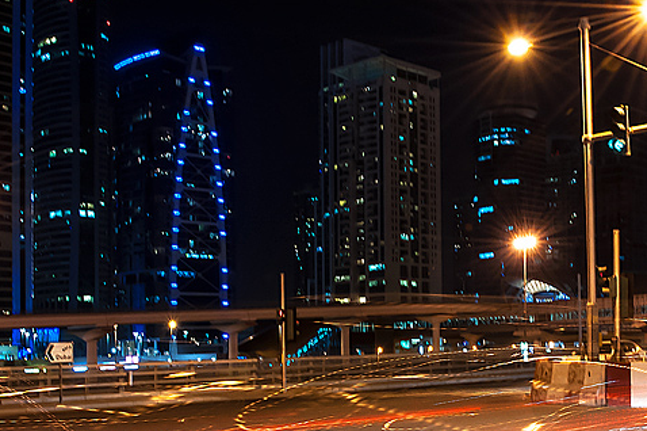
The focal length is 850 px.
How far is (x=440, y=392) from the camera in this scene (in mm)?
28592

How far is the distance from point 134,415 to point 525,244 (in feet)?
112

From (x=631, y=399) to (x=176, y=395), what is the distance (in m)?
16.1

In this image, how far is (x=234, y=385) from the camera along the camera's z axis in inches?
1328

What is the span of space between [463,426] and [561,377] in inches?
227

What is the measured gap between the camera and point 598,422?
54.8ft

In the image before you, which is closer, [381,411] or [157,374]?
[381,411]

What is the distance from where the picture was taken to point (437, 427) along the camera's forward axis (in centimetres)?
1715

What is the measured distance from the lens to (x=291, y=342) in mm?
32409

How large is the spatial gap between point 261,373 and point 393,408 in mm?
14777

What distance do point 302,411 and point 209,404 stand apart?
417cm

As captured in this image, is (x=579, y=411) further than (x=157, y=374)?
No

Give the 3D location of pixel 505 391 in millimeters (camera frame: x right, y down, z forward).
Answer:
(6153, 5938, 28061)

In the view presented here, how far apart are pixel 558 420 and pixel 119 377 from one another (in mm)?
18178

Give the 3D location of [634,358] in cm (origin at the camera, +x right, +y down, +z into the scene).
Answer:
(827, 380, 2191)

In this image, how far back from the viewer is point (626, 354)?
23.7 m

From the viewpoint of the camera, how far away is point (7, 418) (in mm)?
22554

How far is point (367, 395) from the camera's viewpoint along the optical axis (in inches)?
1117

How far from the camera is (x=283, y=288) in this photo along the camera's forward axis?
97.6 ft

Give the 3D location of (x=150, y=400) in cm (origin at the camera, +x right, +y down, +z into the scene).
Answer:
(-562, 608, 2795)
